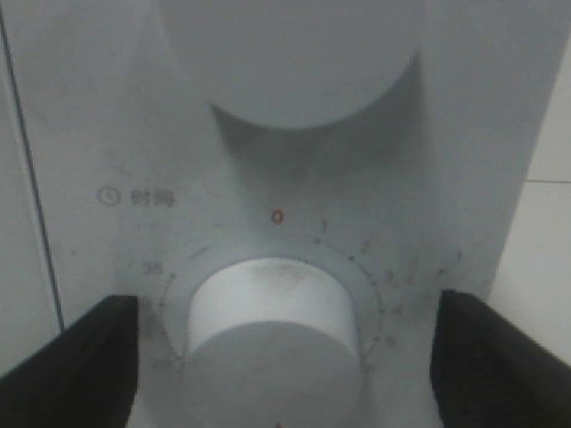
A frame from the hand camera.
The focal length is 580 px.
Q: Estimate how far from the lens the point at x=357, y=413 is. (Unit: millimeters) Tell me briefly.
A: Maybe 148 mm.
Q: What's the depth of the point at x=552, y=359 in this frame, in millimeters? Tell me briefly.
A: Around 91 mm.
Q: how far away is the point at x=419, y=91 from the point at x=552, y=359
(Unit: millimeters) Tell me briefly.
A: Roughly 48 mm in a straight line.
